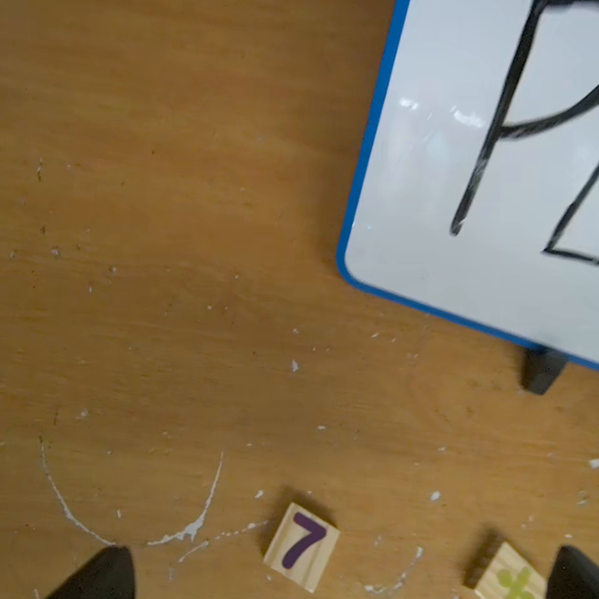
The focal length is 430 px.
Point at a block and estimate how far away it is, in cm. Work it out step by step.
Pixel: (304, 540)
Edge pixels: (275, 533), (327, 560)
Size in the image = sqrt((327 - 275)^2 + (560 - 533)^2) = 59 px
Actual size: about 2.9 cm
Depth = focal length * actual size / size in the image = 430 * 2.9 / 59 = 21.1 cm
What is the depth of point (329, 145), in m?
0.316
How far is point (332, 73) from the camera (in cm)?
34.0
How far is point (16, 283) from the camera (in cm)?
25.8
